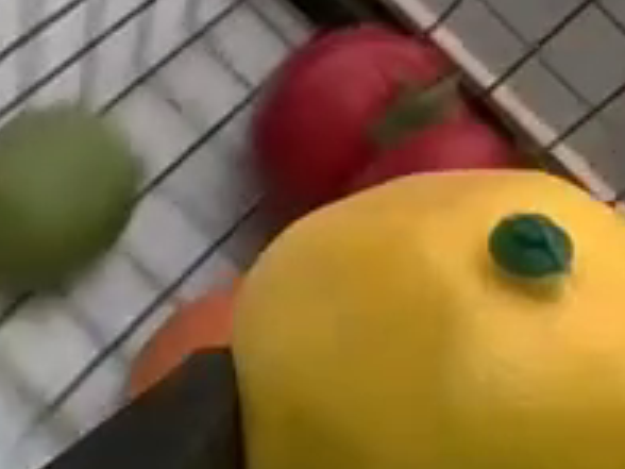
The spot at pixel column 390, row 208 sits 4.0 in from the camera.
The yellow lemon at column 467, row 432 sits 3.5 in from the camera.
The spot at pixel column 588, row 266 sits 3.7 in from the camera.
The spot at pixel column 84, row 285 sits 12.9 in from the camera.
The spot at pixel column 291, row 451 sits 3.7 in from the camera.
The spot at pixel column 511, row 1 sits 58.6 in from the camera.
